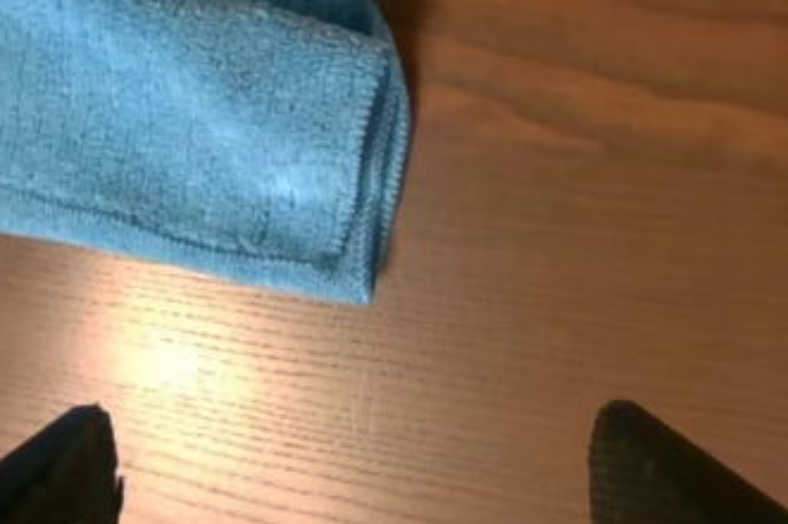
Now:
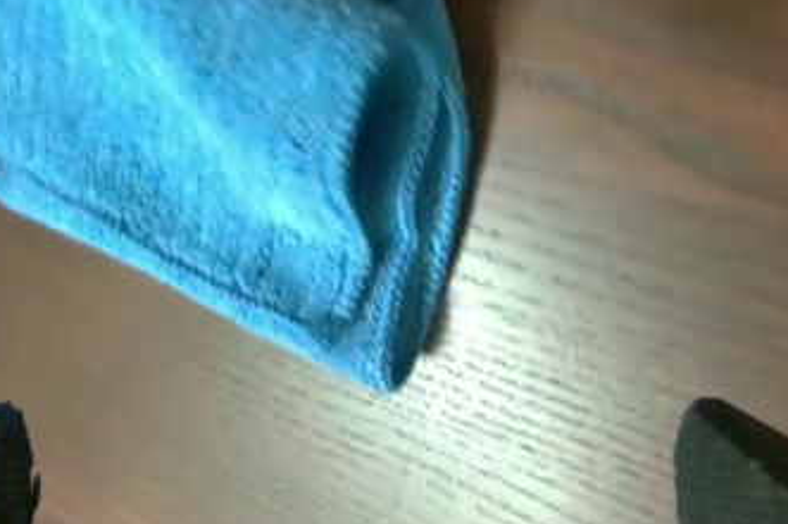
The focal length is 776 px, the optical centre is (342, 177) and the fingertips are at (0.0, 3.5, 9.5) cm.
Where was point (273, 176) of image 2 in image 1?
[295, 156]
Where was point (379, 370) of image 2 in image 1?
[363, 286]
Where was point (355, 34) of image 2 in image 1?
[368, 55]
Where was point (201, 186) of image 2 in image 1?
[205, 180]
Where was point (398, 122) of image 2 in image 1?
[379, 112]
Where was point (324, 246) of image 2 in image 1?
[320, 205]
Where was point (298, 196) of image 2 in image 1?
[316, 167]
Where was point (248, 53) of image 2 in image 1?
[280, 73]
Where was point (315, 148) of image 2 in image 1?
[341, 131]
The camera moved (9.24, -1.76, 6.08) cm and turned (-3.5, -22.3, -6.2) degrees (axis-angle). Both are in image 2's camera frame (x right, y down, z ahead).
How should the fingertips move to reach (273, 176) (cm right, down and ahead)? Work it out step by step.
In image 1: (295, 156)
Lens distortion: small
Without the rotation = (295, 156) rotated by (3.5, 22.3, 6.2) degrees = (612, 117)
Shift in x = 612 - 273 = 339 px
Pixels from centre = 612 - 342 = 270 px
Depth = (focal length * move right - pixels from centre * move ahead) / shift = (776 * 9.24 - 270 * 6.08) / 339 = (7170.24 - 1641.6) / 339 = 5528.64 / 339 = 16.3 cm
Right of the camera = (x - centre x) * depth / focal length = (273 - 342) * 16.3 / 776 = -1.4 cm
Down from the camera = (y - centre y) * depth / focal length = (176 - 177) * 16.3 / 776 = 0.0 cm
From the fingertips = (right, down, depth) - fingertips = (-1.4, 0.0, 16.3) - (0.0, 3.5, 9.5) = (-1.4, -3.5, 6.8) cm
Is that point where the fingertips would close? no
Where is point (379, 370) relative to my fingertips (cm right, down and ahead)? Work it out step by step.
In image 1: (363, 286)
Lens distortion: small
Without the rotation = (363, 286) rotated by (3.5, 22.3, 6.2) degrees = (672, 264)
Shift in x = 672 - 379 = 293 px
Pixels from centre = 672 - 342 = 330 px
Depth = (focal length * move right - pixels from centre * move ahead) / shift = (776 * 9.24 - 330 * 6.08) / 293 = (7170.24 - 2006.4) / 293 = 5163.84 / 293 = 17.6 cm
Right of the camera = (x - centre x) * depth / focal length = (379 - 342) * 17.6 / 776 = 0.8 cm
Down from the camera = (y - centre y) * depth / focal length = (370 - 177) * 17.6 / 776 = 4.4 cm
From the fingertips = (right, down, depth) - fingertips = (0.8, 4.4, 17.6) - (0.0, 3.5, 9.5) = (0.8, 0.9, 8.1) cm
Is that point where the fingertips would close? no
